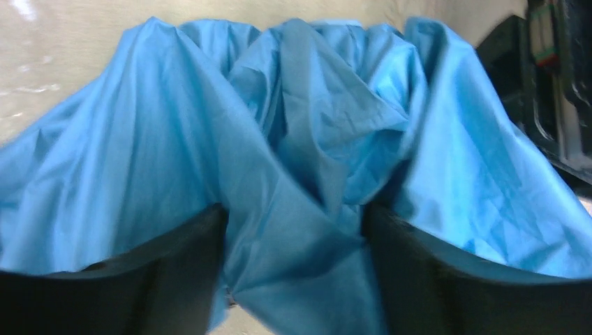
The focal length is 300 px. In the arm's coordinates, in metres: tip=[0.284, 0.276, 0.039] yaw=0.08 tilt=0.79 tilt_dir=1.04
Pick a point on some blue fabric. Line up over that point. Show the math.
Blue fabric: at (299, 118)
Where the gripper would land: (297, 225)
Error right in the image ~ -0.013 m
Error up in the image ~ 0.051 m
Image right, in the arm's axes = (cos(yaw), sin(yaw)) = (cos(0.08), sin(0.08)) = (0.997, 0.080)
Image up, in the arm's axes = (-sin(yaw), cos(yaw)) = (-0.080, 0.997)
Move = error right * image right + error up * image up = -0.013 * (0.997, 0.080) + 0.051 * (-0.080, 0.997) = (-0.017, 0.050) m
Target = tip + move = (0.284, 0.276) + (-0.017, 0.050) = (0.267, 0.326) m
Distance to move = sqrt((-0.017)**2 + 0.050**2) = 0.053 m
Lined up before moving (within 0.02 m)? 0.053 >= 0.02, so no
